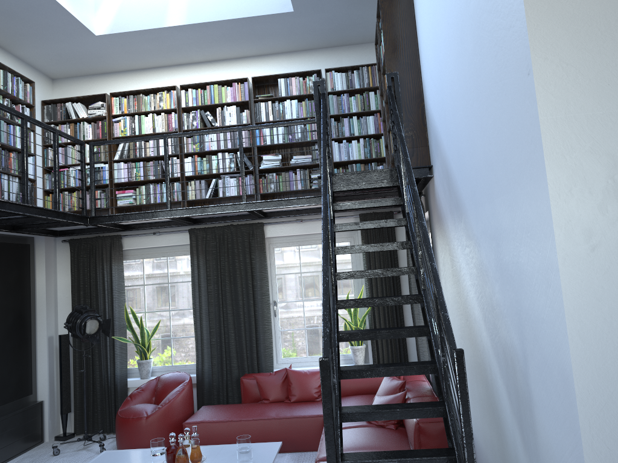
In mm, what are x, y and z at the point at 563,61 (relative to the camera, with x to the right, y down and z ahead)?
(884, -515, 1854)

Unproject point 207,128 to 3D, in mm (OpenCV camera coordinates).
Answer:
(-1239, -993, 6516)

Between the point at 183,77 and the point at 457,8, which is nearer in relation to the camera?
the point at 457,8

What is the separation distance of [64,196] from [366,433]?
459 cm

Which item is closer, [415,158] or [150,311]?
[415,158]

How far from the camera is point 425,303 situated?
315cm

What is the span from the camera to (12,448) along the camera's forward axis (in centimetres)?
573

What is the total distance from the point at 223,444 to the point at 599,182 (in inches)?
181

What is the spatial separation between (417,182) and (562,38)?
316 cm

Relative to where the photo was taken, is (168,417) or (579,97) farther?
(168,417)

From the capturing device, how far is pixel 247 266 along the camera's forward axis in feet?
21.0

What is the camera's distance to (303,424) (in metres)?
5.22

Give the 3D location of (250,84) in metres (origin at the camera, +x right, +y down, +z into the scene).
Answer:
(-0.73, -1.57, 6.67)

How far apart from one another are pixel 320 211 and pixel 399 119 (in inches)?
103

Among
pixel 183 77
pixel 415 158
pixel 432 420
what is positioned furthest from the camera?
pixel 183 77

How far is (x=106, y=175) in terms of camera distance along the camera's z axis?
6.56 m

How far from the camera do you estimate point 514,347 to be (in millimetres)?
2409

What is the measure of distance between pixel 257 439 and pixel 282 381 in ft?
2.36

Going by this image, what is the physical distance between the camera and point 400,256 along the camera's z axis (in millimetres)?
6380

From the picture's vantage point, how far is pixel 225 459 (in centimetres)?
445

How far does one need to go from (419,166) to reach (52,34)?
4264mm

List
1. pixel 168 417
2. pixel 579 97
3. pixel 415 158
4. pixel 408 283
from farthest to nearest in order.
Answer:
pixel 408 283 > pixel 168 417 > pixel 415 158 > pixel 579 97

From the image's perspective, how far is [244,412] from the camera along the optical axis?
544 centimetres
